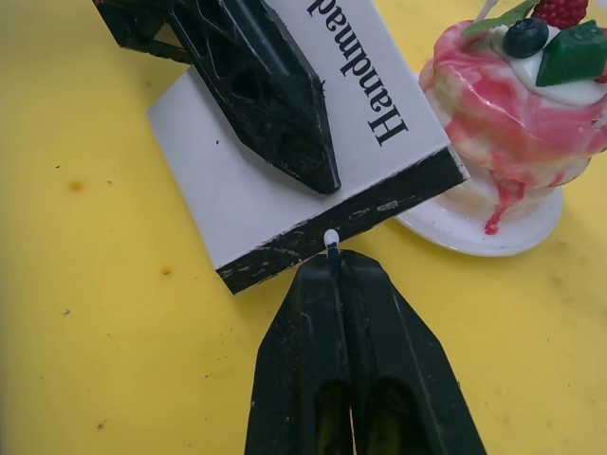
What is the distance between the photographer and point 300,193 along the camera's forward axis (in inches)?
4.40

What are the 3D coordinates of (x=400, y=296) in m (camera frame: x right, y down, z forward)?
(0.020, 0.015, 0.077)

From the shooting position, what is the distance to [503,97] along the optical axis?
0.141 m

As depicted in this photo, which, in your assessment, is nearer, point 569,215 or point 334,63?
point 334,63

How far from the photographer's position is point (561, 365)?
16.5cm

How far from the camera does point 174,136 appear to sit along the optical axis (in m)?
0.128

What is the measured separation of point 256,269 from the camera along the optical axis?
0.122 metres

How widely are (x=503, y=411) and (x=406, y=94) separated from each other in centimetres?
13.5

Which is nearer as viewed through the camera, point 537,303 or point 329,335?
point 329,335

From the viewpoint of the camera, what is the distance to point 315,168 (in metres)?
0.104

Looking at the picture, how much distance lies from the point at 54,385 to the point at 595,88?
222 millimetres

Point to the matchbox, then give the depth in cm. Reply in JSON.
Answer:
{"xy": [275, 209], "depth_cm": 11.5}

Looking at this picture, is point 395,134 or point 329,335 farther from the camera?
point 395,134

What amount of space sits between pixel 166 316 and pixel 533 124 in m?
0.158

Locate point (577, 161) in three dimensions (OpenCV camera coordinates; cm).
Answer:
(11.1, -2.5, 14.6)

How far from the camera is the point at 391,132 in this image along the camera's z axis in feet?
0.324

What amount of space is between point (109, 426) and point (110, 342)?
0.027 metres

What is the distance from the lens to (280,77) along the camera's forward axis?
3.89 inches
